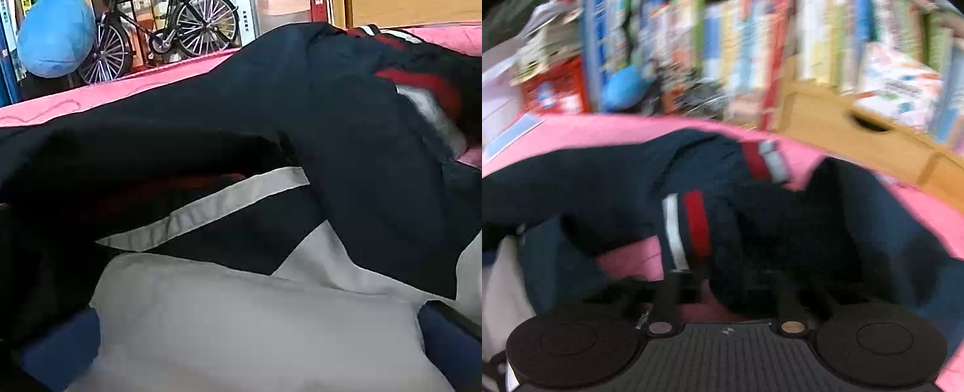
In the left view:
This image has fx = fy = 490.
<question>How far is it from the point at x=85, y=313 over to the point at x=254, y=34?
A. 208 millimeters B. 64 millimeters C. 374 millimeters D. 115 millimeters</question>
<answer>C.</answer>
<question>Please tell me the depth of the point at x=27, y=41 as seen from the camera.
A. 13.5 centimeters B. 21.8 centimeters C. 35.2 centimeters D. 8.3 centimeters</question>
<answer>C.</answer>
